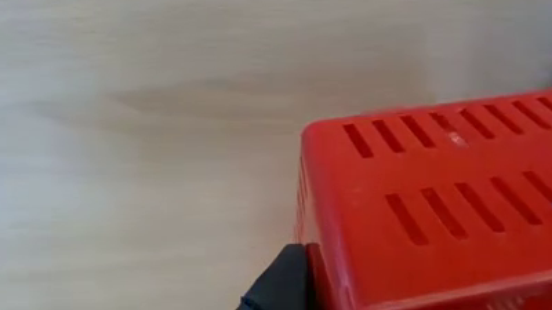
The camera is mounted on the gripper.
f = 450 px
Which of the two, pixel column 35, row 33 or pixel column 333, row 245, is further from the camera?

pixel column 35, row 33

What's the spatial distance between pixel column 148, row 181 and pixel column 35, row 33? Measure in cm. A rough figure will do. Number only.

6

Could you work out the distance between pixel column 370, row 283 and pixel column 474, row 182? Measure in cm. A rough figure will do. Number only.

3

whether pixel column 474, row 182 is farther from the viewer than pixel column 218, row 139
Reply YES or NO.

NO

Which is nearer to the camera, would you say: pixel column 370, row 283 or pixel column 330, row 105?

pixel column 370, row 283

Is pixel column 148, row 181 in excess of 10 cm from the lens? Reply YES or NO.

YES

Quick check: how far is pixel column 330, row 105 from pixel column 333, row 245? Measure in cm. A rough figure will do. Number only.

10

